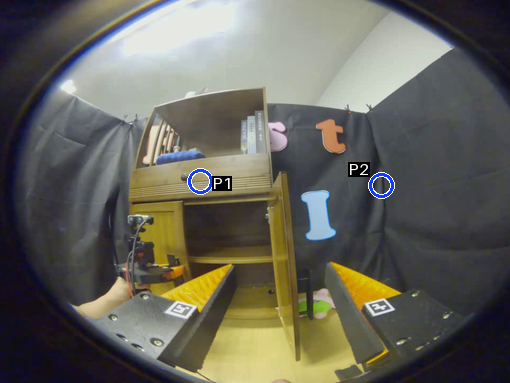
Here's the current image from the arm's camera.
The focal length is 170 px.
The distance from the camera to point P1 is 54.1 cm.
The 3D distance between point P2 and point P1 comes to 103.2 cm.
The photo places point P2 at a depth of 86.9 cm.
